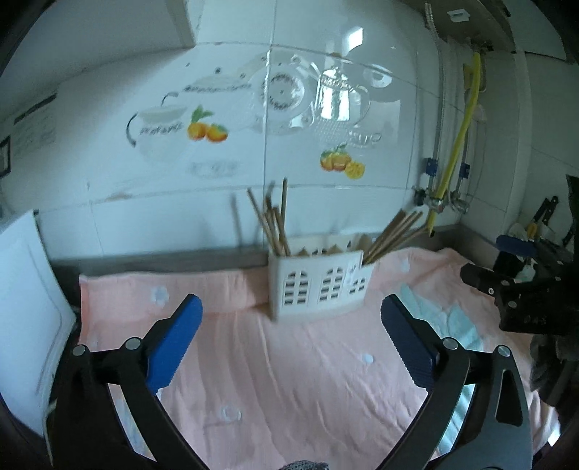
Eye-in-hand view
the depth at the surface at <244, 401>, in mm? 235 mm
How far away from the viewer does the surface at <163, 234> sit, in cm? 34.8 cm
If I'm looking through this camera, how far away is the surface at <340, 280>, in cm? 36.8 cm
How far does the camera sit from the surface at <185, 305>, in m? 0.094 m
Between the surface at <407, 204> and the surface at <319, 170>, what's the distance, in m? 0.258 m
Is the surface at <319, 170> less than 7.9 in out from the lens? No
